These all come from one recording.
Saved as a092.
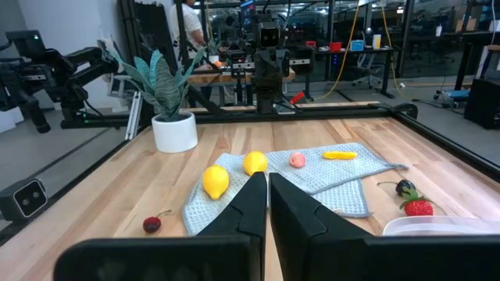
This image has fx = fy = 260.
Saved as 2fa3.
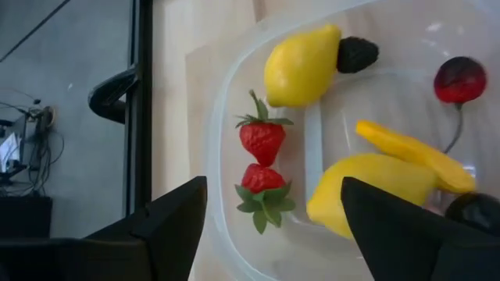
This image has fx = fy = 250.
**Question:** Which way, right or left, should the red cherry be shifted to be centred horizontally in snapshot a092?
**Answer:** right

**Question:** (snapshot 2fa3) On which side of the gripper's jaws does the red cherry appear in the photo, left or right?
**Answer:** right

